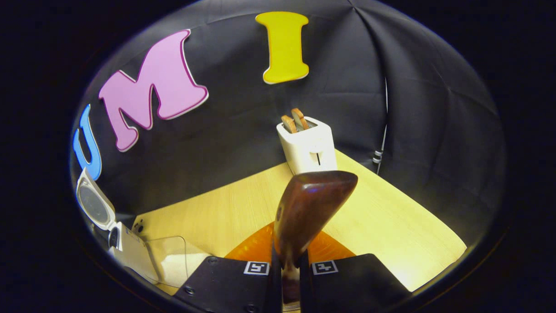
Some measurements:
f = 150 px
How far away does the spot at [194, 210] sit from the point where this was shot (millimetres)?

Around 436 mm.

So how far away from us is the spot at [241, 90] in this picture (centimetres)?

That's 35.6 cm.

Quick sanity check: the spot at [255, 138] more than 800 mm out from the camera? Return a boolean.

False

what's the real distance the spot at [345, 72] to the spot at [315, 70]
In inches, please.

They're about 4.3 in apart.

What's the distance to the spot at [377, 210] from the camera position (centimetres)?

Somewhere near 25.2 cm.

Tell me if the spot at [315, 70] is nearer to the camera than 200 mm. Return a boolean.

False

